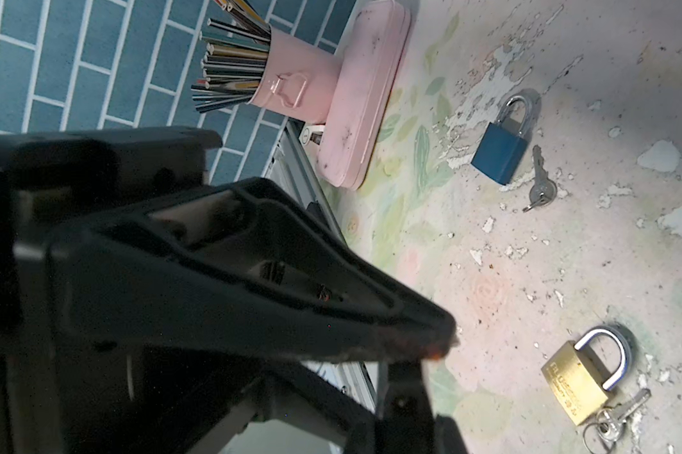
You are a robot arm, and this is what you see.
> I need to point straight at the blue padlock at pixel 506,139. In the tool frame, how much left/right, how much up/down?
Aligning the claw with the blue padlock at pixel 506,139 in gripper coordinates takes 8.3 cm right and 2.3 cm down.
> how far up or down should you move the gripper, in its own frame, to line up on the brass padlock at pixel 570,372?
The up/down move of the end effector in its own frame that lines it up with the brass padlock at pixel 570,372 is 11.1 cm down.
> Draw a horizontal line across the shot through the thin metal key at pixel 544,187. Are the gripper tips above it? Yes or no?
No.
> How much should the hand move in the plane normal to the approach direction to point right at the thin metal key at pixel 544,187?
It's 10.4 cm right and 4.4 cm down in the gripper's frame.
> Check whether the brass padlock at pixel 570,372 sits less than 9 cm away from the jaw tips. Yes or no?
No
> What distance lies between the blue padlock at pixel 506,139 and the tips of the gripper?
The gap is 25.5 cm.
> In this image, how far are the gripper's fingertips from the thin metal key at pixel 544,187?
About 23.6 cm.
